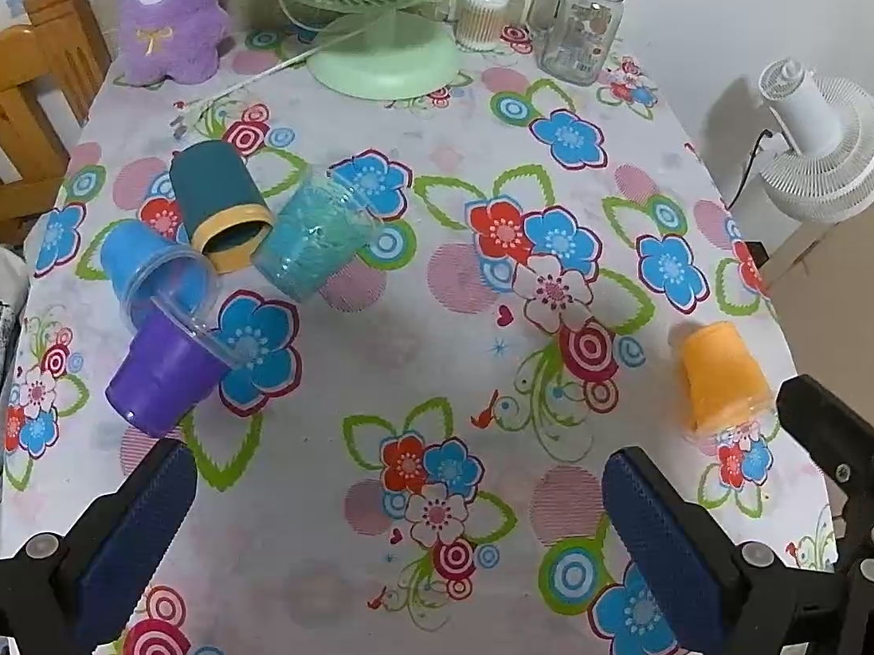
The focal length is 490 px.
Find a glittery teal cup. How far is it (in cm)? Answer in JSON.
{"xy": [316, 245], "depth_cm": 33.4}
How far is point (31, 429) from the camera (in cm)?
30.5
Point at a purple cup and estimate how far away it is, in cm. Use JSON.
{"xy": [165, 377], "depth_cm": 28.0}
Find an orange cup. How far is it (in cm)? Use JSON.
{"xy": [723, 378], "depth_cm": 30.4}
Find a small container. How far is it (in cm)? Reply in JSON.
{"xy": [484, 14], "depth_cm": 49.8}
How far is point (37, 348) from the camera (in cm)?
33.6
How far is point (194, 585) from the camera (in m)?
0.269
